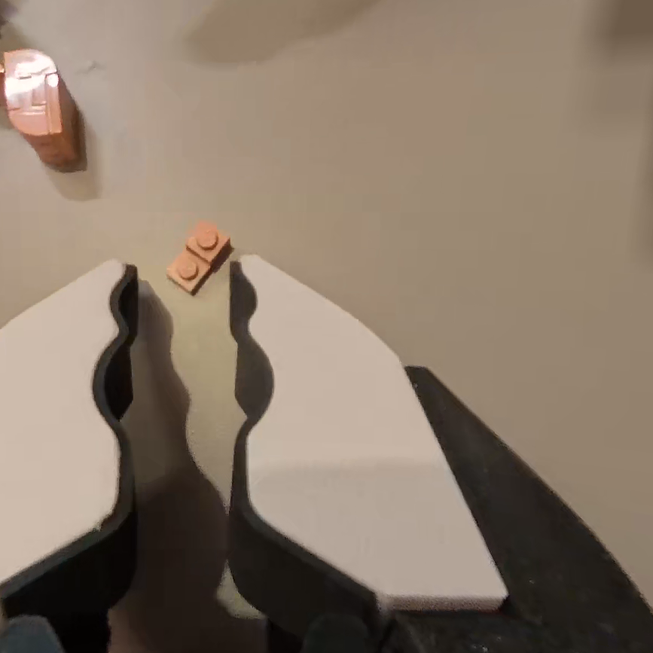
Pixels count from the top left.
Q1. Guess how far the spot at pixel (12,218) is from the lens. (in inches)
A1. 5.6 in

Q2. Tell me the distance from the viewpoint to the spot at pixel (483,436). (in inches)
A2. 3.5 in

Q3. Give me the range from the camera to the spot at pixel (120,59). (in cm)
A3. 15.3 cm

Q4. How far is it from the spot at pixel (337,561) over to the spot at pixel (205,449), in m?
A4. 0.076 m

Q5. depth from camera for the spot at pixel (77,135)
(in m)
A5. 0.148 m

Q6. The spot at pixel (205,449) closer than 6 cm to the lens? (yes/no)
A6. No

